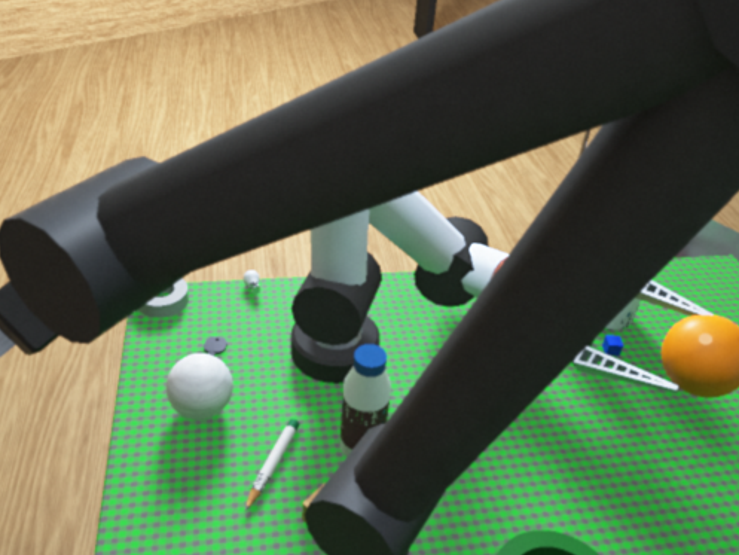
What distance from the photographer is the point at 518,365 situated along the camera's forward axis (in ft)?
0.961

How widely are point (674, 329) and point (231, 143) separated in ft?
1.779

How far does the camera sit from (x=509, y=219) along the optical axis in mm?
2321

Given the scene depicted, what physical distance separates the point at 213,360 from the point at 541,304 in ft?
1.632

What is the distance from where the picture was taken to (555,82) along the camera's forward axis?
207mm

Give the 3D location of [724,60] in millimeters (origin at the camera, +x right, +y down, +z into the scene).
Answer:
(98, -60, 194)

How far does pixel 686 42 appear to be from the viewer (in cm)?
19.1

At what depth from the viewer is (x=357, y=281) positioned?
72.7 cm

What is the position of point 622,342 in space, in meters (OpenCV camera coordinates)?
(0.304, 0.079, 0.846)

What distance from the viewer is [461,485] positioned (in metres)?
0.685

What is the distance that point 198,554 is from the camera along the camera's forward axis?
23.95 inches

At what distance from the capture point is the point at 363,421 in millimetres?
663

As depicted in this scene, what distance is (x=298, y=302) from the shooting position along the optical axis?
0.730 metres

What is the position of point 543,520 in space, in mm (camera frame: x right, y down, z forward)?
(164, 228, 662)
